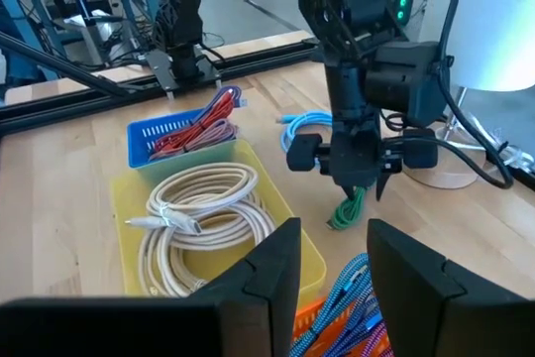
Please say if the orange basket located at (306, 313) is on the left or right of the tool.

Left

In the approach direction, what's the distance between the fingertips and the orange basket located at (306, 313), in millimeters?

Approximately 146 mm

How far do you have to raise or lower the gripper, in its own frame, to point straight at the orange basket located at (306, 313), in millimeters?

172 mm down

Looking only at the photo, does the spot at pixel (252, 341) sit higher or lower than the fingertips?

Lower

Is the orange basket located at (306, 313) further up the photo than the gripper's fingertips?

No

